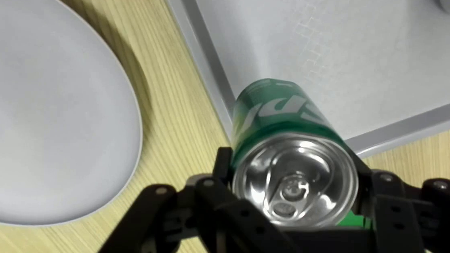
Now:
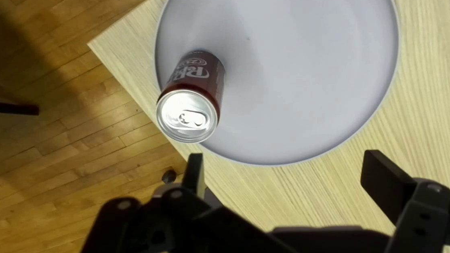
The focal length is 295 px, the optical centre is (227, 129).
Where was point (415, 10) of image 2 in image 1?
[158, 74]
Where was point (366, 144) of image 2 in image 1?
hidden
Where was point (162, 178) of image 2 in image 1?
hidden
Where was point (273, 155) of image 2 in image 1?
[29, 213]
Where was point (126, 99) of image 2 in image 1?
hidden
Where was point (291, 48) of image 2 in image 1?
[24, 95]
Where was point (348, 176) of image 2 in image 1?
hidden
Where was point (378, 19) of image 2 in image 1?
[114, 78]
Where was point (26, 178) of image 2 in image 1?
out of view
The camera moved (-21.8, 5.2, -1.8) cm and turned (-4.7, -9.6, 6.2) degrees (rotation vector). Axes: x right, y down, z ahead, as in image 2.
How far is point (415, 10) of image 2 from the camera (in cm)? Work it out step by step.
In image 1: (158, 74)
Lens distortion: small
Without the rotation = (158, 74) rotated by (4.7, 9.6, -6.2) degrees = (201, 55)
Shift in x = 201 - 415 = -214 px
Pixels from centre = 201 - 227 = -26 px
Depth = (focal length * move right - pixels from centre * move ahead) / shift = (295 * (-21.8) - (-26) * (-1.8)) / (-214) = (-6431 - 46.8) / (-214) = -6477.8 / (-214) = 30.3 cm
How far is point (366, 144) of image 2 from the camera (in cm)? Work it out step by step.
In image 1: hidden, so can't triangulate
Depth by eye ≈ 39.2 cm
